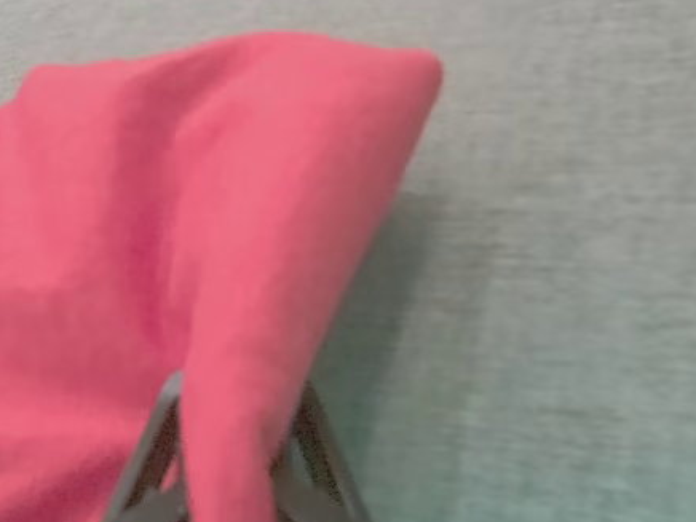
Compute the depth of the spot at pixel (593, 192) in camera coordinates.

5.0 inches

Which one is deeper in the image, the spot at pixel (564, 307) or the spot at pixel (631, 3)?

the spot at pixel (631, 3)

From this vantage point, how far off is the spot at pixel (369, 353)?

4.6 inches

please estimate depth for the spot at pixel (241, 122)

4.6 inches

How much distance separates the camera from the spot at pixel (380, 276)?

5.0 inches

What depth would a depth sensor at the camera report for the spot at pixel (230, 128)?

4.6 inches

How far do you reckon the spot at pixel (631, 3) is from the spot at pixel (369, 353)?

3.4 inches

